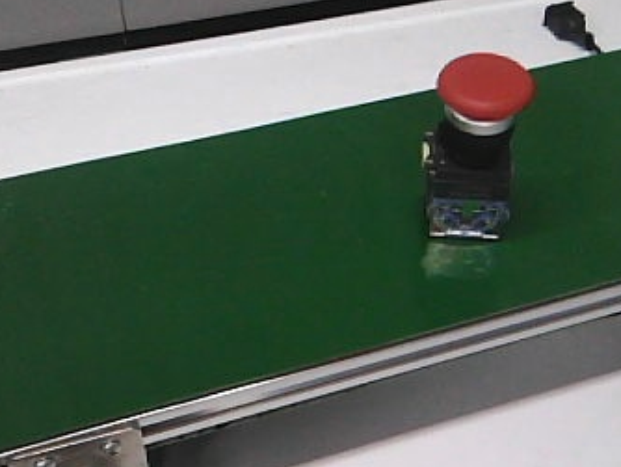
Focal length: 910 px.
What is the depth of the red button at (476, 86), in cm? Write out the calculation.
True span ≈ 3.8 cm
Edges: (437, 86), (534, 86)
Apparent span = 534 - 437 = 97 px
Distance from the camera = focal length * true span / apparent span = 910 * 3.8 / 97 = 35.6 cm
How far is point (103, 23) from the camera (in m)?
0.592
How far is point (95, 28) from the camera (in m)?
0.593
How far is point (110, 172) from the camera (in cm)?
43.0
